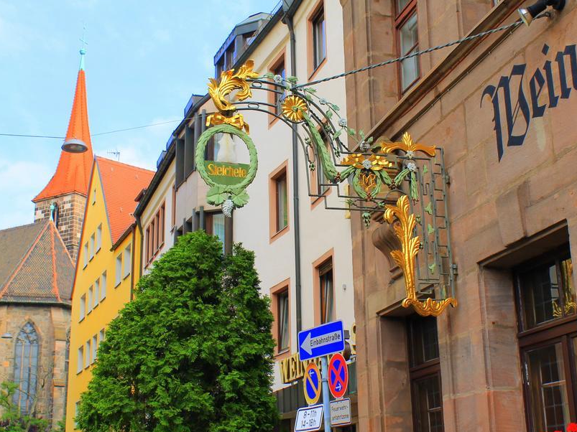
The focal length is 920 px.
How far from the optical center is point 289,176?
19.7m

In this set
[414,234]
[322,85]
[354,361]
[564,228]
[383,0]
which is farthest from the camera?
[322,85]

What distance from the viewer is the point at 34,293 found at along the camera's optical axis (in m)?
65.7

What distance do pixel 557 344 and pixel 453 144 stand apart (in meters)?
2.35

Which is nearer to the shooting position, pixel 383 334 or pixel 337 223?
pixel 383 334

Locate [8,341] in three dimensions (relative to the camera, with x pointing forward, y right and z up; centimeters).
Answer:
(6357, -1926, -863)

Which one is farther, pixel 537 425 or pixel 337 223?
pixel 337 223

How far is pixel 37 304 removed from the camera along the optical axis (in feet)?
214

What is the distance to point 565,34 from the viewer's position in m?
7.27

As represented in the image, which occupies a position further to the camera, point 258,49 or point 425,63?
point 258,49

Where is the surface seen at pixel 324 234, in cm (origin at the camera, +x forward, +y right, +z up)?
(1722, 68, -34)

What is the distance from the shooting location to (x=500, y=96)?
26.9 feet

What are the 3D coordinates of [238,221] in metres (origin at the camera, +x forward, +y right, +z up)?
(23.15, -1.27, -0.14)

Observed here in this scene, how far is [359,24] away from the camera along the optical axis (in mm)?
12243

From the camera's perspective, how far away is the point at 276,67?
21.9 m

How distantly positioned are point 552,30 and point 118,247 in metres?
33.4

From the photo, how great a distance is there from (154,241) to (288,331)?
14600mm

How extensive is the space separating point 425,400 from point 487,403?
2353 millimetres

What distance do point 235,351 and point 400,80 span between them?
5476 mm

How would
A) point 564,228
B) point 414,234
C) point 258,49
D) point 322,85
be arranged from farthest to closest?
point 258,49 → point 322,85 → point 414,234 → point 564,228

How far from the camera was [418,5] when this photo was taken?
34.2 ft

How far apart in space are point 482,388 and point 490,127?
2.38 metres

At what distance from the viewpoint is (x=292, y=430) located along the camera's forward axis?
1871cm
